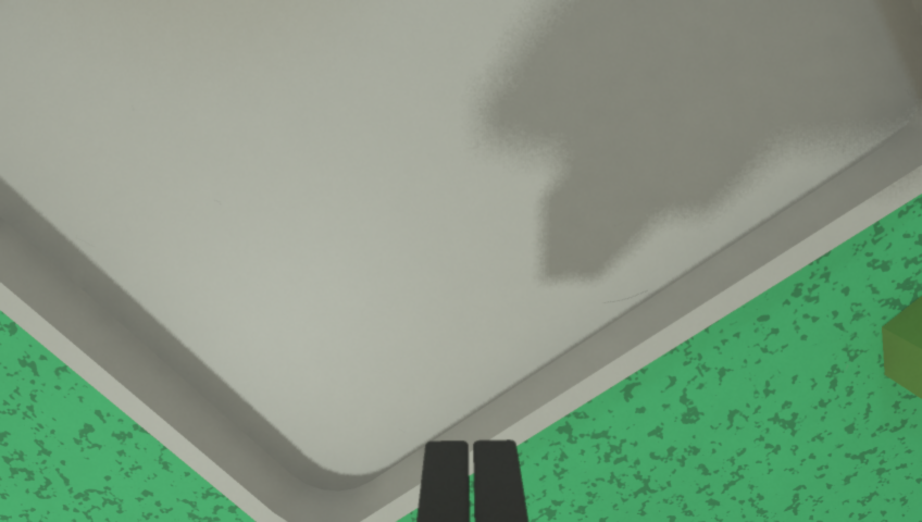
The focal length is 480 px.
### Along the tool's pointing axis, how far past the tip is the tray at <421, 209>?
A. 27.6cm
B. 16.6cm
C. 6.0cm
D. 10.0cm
C. 6.0cm

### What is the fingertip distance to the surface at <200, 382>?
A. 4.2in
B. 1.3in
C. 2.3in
A. 4.2in

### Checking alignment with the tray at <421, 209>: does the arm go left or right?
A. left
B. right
A. left

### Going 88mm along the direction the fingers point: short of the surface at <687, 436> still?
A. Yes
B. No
B. No

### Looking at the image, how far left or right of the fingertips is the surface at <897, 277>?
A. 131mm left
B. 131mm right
B. 131mm right

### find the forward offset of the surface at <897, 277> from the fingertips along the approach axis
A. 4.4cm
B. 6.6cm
B. 6.6cm

